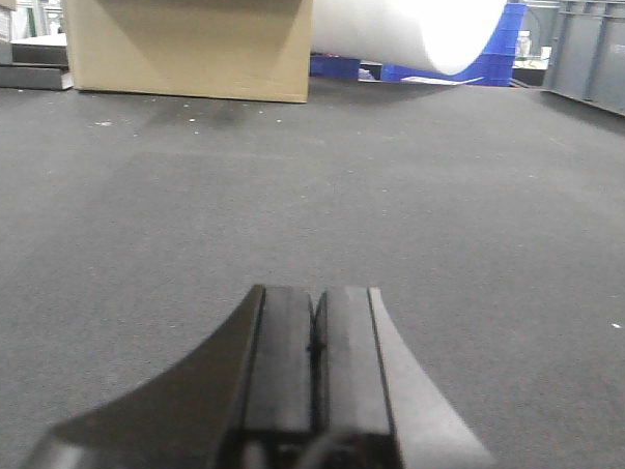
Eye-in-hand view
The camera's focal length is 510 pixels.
1. Estimate how far from the lens the cardboard box at (188, 38) is.
Approx. 36.2 inches
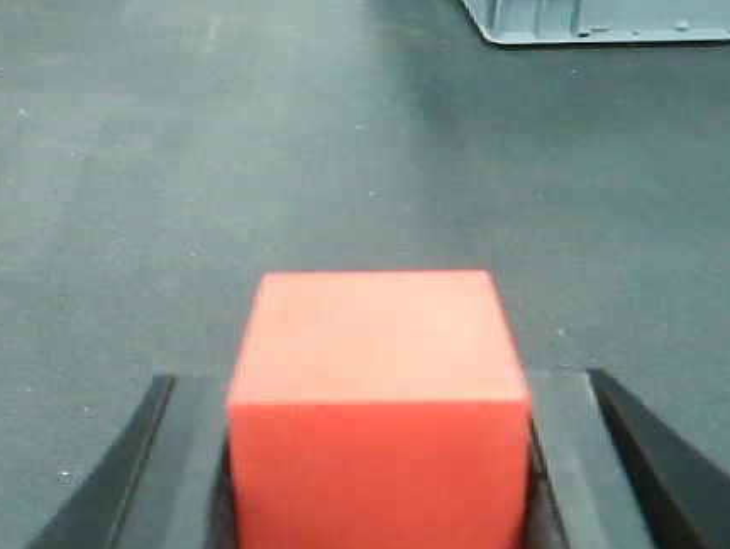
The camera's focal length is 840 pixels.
2. Estimate how far from the lens the magnetic block at (380, 451) is.
Approx. 3.8 inches
